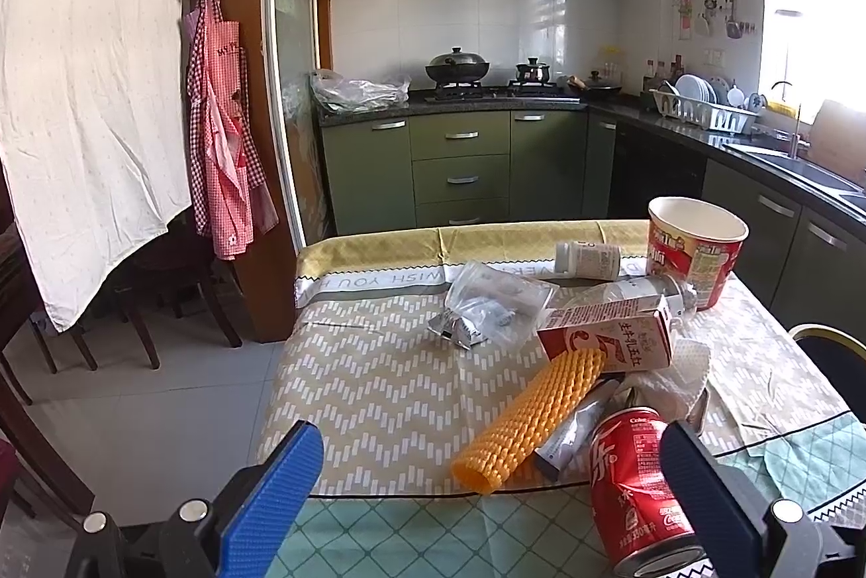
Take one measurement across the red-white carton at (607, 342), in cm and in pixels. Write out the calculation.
Actual size ≈ 6.0 cm
Edges: (602, 303), (612, 371)
Apparent size = sqrt((612 - 602)^2 + (371 - 303)^2) = 69 px
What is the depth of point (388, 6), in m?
1.705
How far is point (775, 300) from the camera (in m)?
0.906
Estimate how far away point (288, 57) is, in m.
1.140
